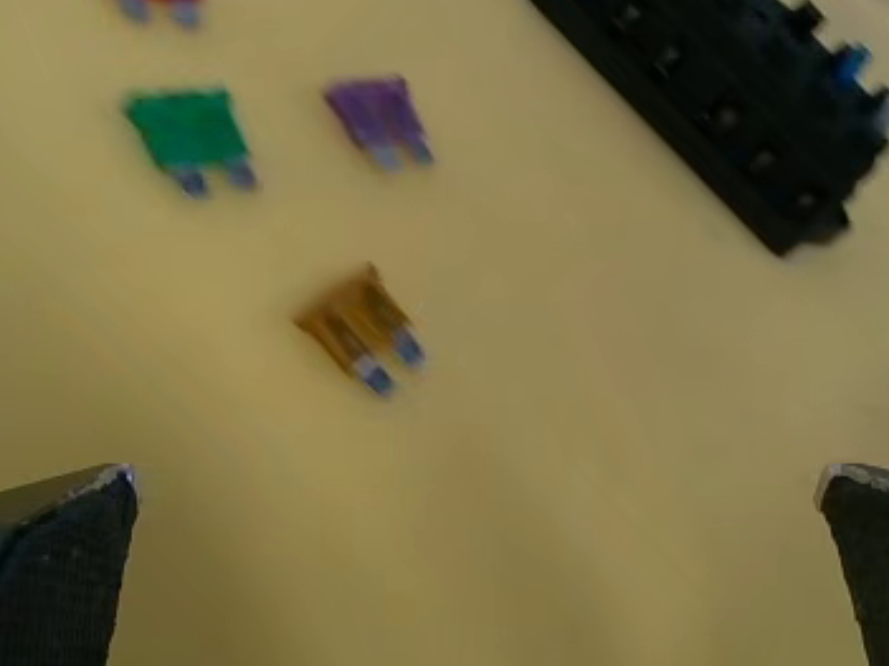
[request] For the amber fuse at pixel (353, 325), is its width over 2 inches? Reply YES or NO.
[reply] NO
